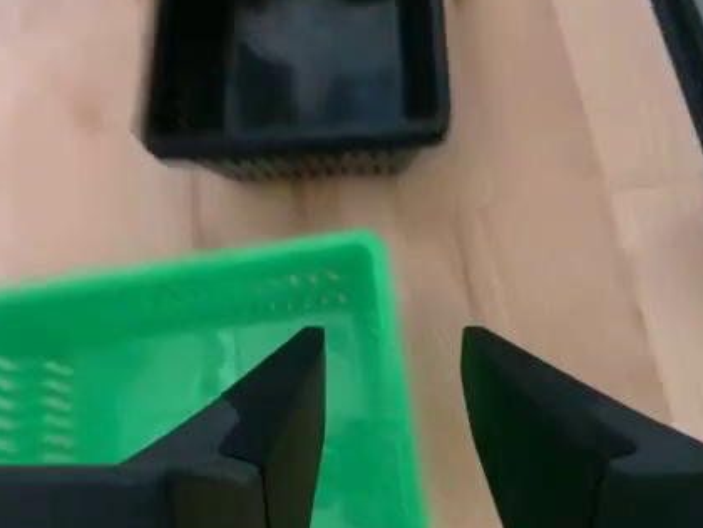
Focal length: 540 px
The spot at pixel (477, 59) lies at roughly 0.258 m from the camera.
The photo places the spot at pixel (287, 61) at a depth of 0.267 m.
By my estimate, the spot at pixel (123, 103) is 0.273 m from the camera.
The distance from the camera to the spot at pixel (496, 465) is 0.087 m.
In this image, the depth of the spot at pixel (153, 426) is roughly 0.227 m.
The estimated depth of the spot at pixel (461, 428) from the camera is 0.219 m.
